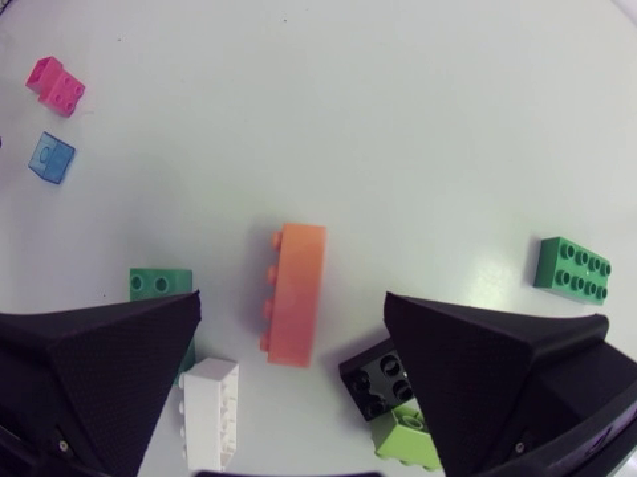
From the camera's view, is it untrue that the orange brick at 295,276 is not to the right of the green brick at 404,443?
no
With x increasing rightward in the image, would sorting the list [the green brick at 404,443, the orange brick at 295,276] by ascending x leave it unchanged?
no
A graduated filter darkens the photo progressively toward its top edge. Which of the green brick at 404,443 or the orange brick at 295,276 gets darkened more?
the orange brick
